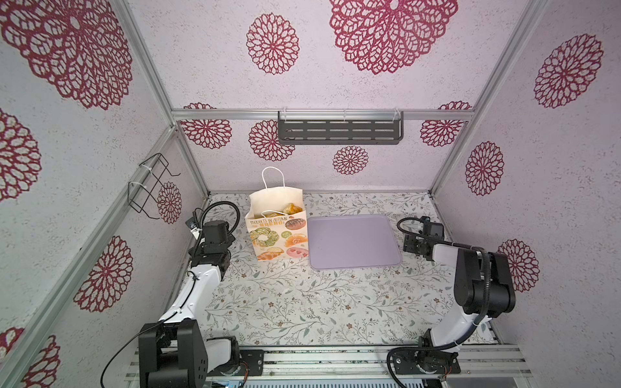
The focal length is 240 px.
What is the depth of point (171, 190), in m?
0.987
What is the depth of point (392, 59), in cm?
81.6
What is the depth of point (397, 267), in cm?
97.2
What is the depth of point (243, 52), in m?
0.797
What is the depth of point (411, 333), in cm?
81.7
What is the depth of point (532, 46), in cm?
73.5
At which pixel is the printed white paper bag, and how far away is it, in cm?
(277, 223), 83.1 cm
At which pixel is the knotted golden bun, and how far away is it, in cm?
(290, 209), 90.1 cm
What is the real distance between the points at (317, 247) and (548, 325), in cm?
75.0
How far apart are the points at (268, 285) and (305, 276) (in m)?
0.147
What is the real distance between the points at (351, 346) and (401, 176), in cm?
83.0
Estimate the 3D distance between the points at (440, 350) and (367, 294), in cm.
30.1
